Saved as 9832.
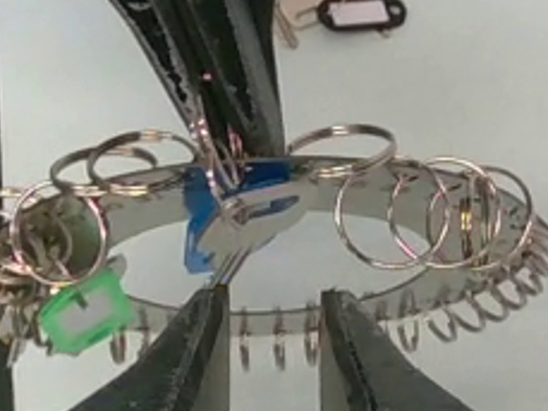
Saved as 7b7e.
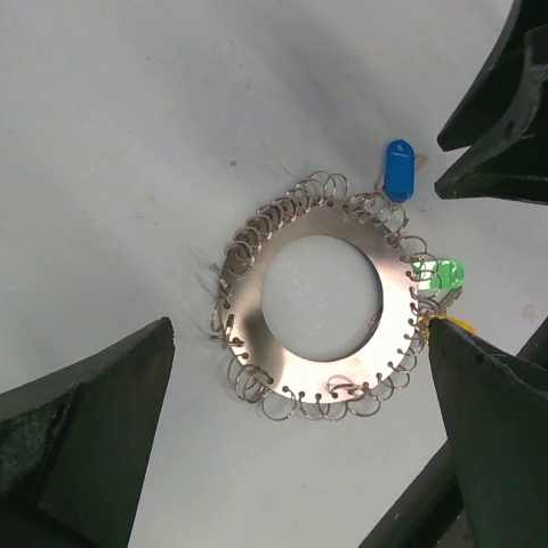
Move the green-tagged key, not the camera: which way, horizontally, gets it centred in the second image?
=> left
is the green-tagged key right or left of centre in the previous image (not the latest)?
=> left
